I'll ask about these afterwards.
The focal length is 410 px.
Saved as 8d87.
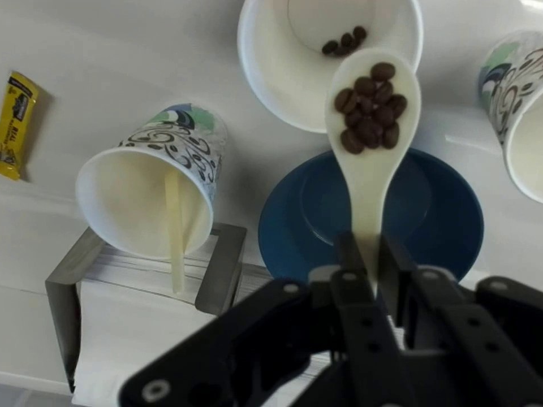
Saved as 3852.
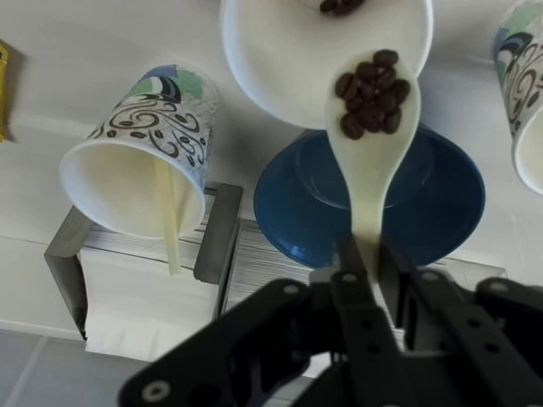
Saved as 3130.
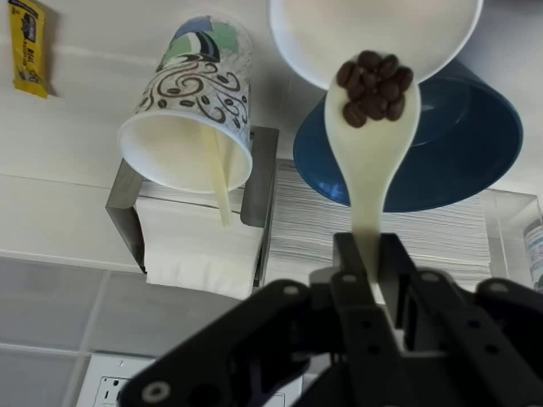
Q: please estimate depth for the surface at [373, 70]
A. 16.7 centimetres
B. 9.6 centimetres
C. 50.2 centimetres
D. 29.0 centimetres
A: A. 16.7 centimetres
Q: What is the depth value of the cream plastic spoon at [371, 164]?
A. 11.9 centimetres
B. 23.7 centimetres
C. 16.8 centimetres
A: C. 16.8 centimetres
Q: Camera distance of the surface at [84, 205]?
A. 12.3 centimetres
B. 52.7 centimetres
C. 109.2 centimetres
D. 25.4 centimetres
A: B. 52.7 centimetres
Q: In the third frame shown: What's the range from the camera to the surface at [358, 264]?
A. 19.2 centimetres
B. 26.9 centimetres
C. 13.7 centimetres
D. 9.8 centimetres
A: C. 13.7 centimetres
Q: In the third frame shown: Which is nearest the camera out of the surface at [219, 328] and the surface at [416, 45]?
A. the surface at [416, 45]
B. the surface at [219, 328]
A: B. the surface at [219, 328]
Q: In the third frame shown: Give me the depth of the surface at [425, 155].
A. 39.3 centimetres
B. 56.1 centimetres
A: A. 39.3 centimetres
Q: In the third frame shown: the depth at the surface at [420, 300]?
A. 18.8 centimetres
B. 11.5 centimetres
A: B. 11.5 centimetres
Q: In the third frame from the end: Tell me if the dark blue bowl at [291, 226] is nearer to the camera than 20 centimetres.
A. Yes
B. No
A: B. No
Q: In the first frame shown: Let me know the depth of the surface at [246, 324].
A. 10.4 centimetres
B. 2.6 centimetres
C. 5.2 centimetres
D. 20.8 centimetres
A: A. 10.4 centimetres
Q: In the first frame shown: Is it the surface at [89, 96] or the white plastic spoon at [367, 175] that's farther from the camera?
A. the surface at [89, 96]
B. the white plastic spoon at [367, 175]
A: A. the surface at [89, 96]
